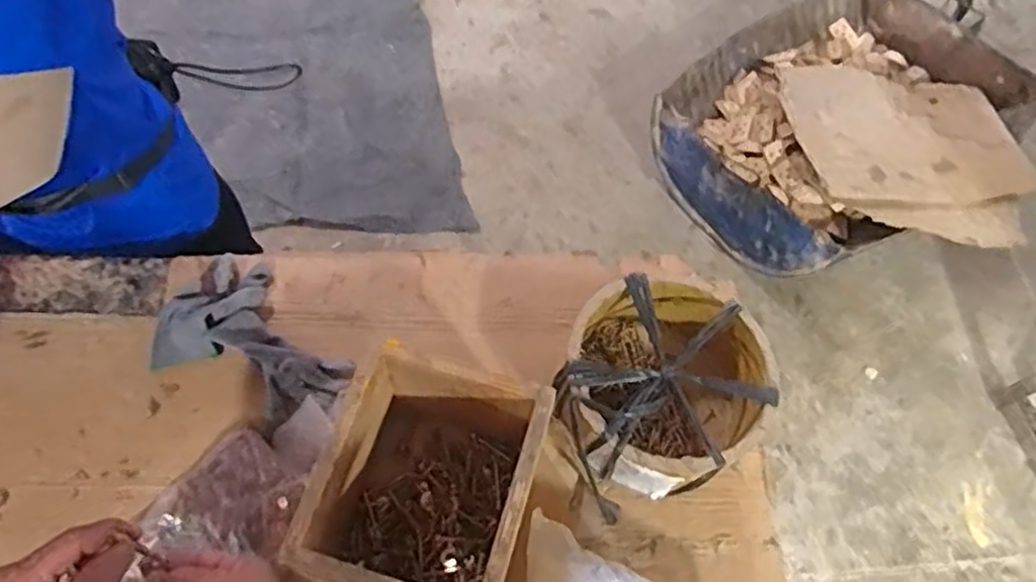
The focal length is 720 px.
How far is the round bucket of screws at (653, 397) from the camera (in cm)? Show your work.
Edges: (624, 277), (713, 477)
Real size: about 23.7 cm
Apparent size = sqrt((713 - 624)^2 + (477 - 277)^2) = 219 px
Distance = focal length * real size / apparent size = 720 * 23.7 / 219 = 77.9 cm
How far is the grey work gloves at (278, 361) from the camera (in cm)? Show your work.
Edges: (166, 303), (335, 404)
Real size: about 22.3 cm
Apparent size = sqrt((335 - 166)^2 + (404 - 303)^2) = 197 px
Distance = focal length * real size / apparent size = 720 * 22.3 / 197 = 81.5 cm
